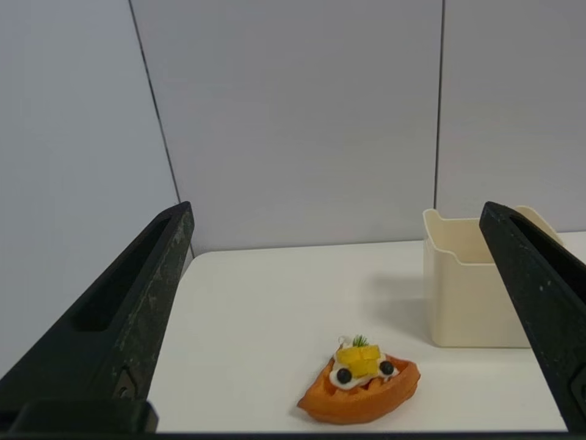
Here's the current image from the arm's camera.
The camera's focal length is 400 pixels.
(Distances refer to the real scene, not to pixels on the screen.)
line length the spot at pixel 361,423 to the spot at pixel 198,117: 45.0cm
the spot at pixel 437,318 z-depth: 40.2cm
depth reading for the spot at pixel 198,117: 57.7cm
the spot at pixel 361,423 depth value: 34.4cm
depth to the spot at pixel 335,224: 63.4cm
